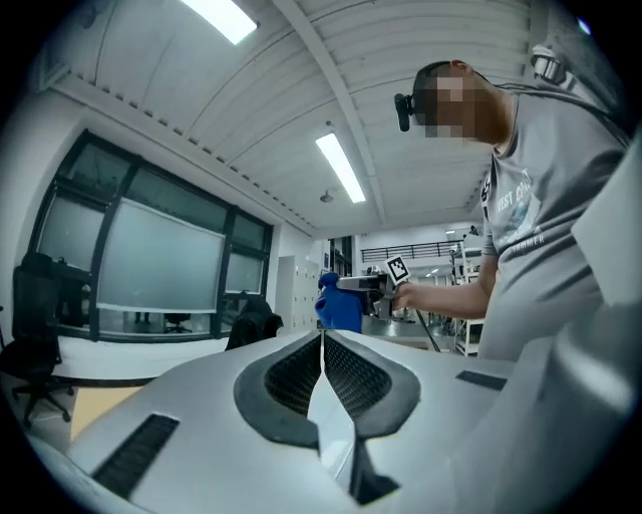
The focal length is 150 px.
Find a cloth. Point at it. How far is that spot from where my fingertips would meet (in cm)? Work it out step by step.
Where the fingertips would meet: at (332, 325), depth ≈ 11.0 cm
Cloth: at (336, 306), depth ≈ 32.3 cm
Forward = object depth − fingertip depth = 32.3 − 11.0 = 21.3 cm
Right of the fingertips ≈ 2.3 cm
Down from the fingertips ≈ 5.8 cm
Distance = √(forward² + right² + down²) = √(21.3² + 2.3² + 5.8²) = 22.2 cm
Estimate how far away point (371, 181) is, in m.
2.00
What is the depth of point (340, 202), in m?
2.93
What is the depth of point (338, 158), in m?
1.44
